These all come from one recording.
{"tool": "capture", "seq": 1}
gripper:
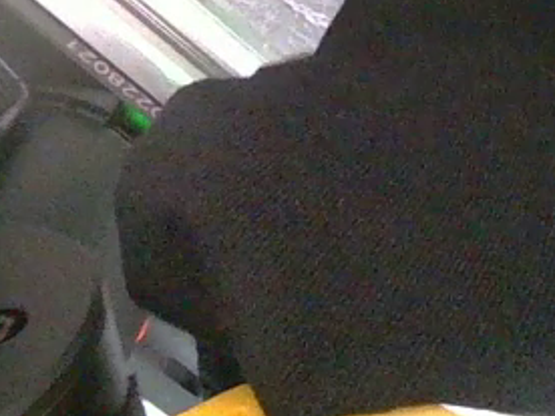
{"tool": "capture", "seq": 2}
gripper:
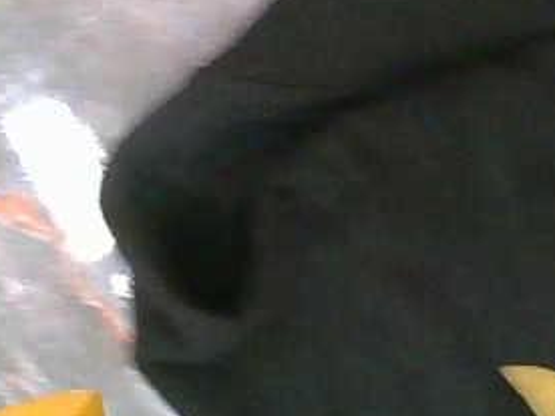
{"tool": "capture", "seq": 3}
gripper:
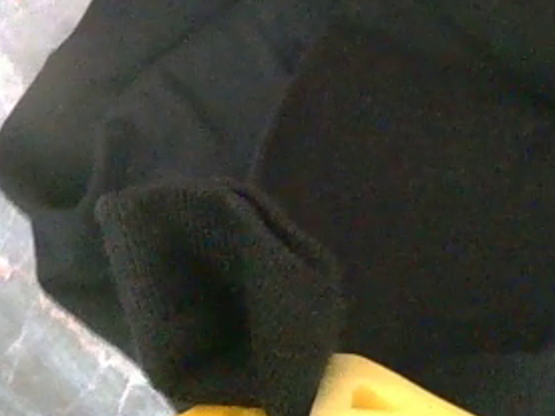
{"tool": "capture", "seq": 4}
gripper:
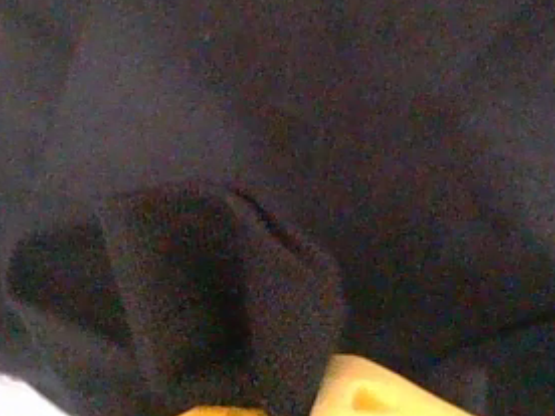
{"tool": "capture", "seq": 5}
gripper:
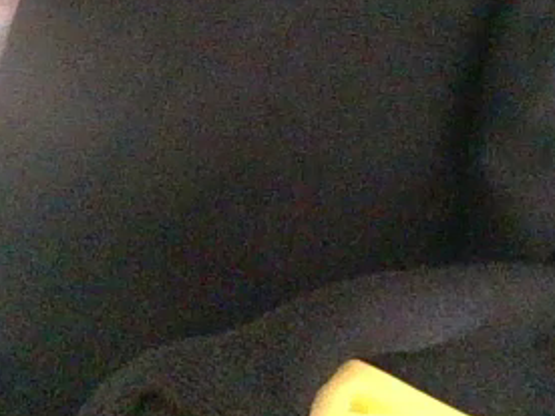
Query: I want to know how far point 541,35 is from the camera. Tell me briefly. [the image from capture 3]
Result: 212 mm from the camera.
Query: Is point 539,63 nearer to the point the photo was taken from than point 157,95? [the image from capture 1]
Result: yes
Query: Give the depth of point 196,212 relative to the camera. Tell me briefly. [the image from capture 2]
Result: Maybe 184 mm.
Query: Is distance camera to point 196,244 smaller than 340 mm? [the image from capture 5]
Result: yes
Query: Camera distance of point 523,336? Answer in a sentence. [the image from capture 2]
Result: It's about 188 mm away.
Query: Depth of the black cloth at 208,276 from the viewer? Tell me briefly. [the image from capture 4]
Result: Depth: 99 mm.
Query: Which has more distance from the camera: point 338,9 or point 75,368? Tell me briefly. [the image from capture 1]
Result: Point 338,9.
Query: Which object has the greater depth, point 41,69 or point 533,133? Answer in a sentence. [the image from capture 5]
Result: Point 533,133 is more distant.
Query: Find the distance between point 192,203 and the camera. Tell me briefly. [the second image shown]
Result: Roughly 184 mm.
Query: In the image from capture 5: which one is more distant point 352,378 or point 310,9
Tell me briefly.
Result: Point 310,9.
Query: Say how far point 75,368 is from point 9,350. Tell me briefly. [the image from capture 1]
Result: Just about 10 mm.
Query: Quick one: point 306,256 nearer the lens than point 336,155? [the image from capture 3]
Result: yes
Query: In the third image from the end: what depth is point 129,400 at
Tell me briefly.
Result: Estimated at 250 mm.
